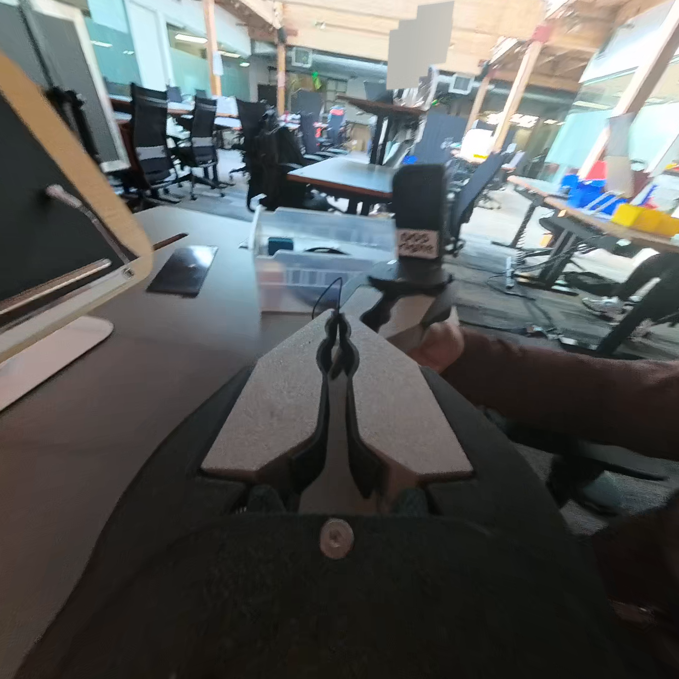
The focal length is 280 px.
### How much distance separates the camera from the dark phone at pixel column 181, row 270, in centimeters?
I'd estimate 50.1 cm.

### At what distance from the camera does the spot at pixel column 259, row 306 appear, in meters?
0.431 m from the camera.

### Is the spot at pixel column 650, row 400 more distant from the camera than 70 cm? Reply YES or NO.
NO

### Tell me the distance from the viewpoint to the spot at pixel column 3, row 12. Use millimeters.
It's 519 mm away.

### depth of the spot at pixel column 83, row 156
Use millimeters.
About 303 mm from the camera.

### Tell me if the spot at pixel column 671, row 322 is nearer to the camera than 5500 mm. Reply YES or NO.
YES

